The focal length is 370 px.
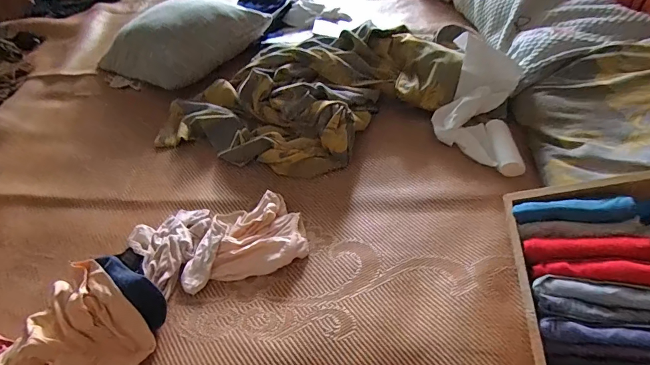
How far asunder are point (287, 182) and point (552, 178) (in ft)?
1.654

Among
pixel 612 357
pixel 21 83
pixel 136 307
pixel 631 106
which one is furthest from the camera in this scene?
pixel 21 83

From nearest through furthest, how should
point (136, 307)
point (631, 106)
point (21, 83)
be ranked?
point (136, 307)
point (631, 106)
point (21, 83)

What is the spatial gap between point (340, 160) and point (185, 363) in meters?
0.456

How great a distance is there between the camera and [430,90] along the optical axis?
2.798ft

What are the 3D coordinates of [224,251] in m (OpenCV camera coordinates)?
(-0.174, 0.120, 0.648)

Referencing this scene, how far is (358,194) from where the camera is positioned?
0.744m

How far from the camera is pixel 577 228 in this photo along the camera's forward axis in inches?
20.89

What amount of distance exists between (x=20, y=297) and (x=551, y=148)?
100.0 cm

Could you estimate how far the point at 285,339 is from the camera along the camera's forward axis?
0.549 meters

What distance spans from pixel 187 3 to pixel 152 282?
0.918 m

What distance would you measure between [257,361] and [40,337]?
0.995ft

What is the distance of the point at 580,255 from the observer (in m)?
0.515

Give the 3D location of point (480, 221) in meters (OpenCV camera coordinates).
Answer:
(0.278, 0.070, 0.669)

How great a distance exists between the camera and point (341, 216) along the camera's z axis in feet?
2.337

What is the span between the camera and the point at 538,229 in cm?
55.2

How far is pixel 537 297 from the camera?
0.493m

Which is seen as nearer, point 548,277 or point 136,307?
point 548,277

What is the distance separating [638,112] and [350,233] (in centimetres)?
57.7

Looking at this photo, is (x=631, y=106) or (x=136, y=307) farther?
(x=631, y=106)

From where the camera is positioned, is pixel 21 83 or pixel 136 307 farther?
pixel 21 83

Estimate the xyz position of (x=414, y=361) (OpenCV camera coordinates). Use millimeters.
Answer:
(124, 249, 520)

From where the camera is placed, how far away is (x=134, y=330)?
21.76 inches
